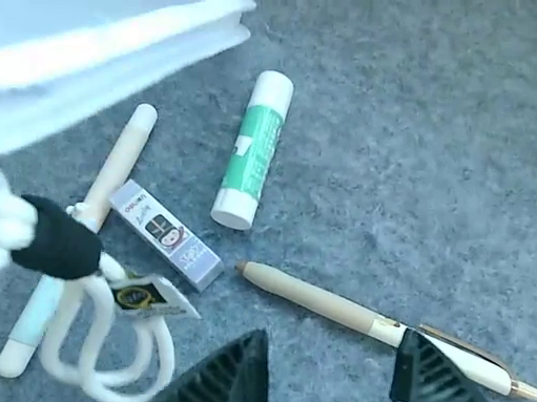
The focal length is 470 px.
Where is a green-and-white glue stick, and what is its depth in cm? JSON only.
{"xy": [253, 147], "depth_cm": 22.6}
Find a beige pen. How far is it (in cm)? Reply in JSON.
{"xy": [363, 313], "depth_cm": 21.1}
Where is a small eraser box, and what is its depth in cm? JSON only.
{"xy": [167, 233], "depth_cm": 21.5}
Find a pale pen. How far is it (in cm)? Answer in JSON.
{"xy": [111, 173], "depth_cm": 22.9}
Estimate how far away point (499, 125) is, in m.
0.26
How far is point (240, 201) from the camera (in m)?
0.22
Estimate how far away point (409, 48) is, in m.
0.27
